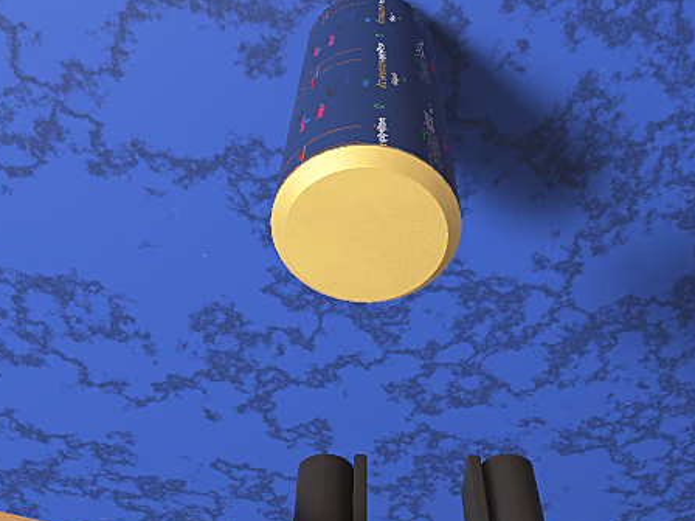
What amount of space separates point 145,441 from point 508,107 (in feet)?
1.041

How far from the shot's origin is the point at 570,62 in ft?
0.973

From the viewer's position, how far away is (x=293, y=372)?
418 mm

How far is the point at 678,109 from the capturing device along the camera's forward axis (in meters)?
0.307

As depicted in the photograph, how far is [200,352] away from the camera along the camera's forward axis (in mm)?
410

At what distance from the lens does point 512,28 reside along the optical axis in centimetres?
28.9

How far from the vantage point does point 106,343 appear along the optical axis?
408mm

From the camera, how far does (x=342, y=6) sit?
0.270 meters

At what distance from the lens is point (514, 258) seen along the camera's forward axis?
0.360 m

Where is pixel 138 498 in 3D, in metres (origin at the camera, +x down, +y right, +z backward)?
(0.173, -0.151, -0.504)

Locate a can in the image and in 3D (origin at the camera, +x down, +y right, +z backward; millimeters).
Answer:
[368,157], at (-26, 5, -178)

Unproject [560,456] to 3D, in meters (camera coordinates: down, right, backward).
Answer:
(0.133, 0.144, -0.460)
